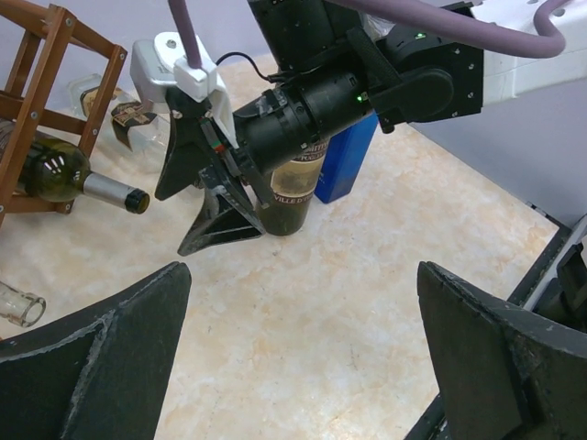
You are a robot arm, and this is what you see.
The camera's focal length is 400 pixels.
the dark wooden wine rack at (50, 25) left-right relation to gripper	left
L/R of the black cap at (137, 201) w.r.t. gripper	left
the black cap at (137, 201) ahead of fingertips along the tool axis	8.8in
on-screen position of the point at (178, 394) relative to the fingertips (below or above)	below
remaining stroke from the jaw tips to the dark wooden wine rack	12.9in
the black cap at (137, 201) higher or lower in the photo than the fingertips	higher
